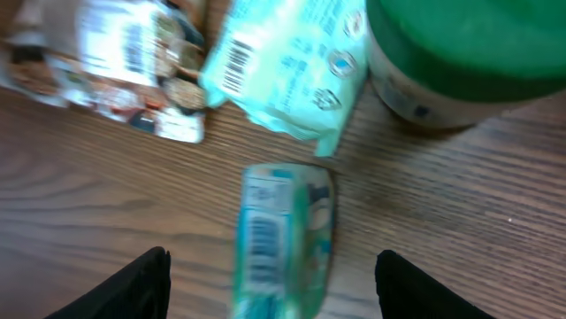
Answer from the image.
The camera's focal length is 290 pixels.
Which one is farther, camera-wise: the small teal pack at (283, 239) or the spot at pixel (40, 196)? Reply in plain English.
Answer: My answer is the spot at pixel (40, 196).
Which one is farther, camera-wise: the spot at pixel (26, 110) or the spot at pixel (329, 22)? Reply in plain English.
Answer: My answer is the spot at pixel (26, 110).
Which one is farther, camera-wise: the spot at pixel (165, 20) or the spot at pixel (19, 106)? Reply in plain English.
Answer: My answer is the spot at pixel (19, 106).
Where along the depth axis is the spot at pixel (332, 167), counting from the camera? Reply in plain English.
Answer: It's about 14.9cm away.
